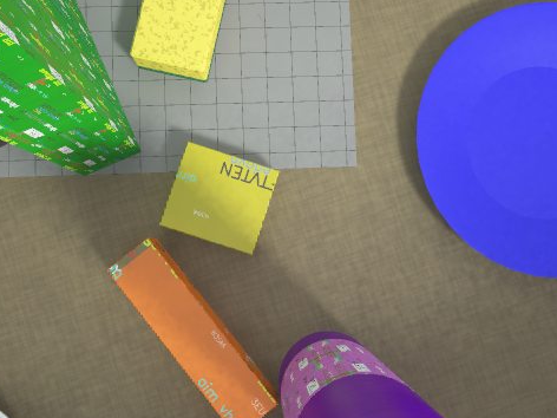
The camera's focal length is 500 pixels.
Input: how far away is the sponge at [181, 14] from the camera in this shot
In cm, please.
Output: 43 cm
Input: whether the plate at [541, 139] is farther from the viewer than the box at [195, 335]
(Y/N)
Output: Y
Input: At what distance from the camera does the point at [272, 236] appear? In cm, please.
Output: 45 cm
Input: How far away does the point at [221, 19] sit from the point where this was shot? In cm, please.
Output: 46 cm
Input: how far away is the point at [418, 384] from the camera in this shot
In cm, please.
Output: 44 cm
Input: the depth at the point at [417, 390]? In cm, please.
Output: 44 cm
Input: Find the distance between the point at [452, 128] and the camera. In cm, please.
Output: 45 cm
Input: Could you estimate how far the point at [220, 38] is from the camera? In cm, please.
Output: 46 cm
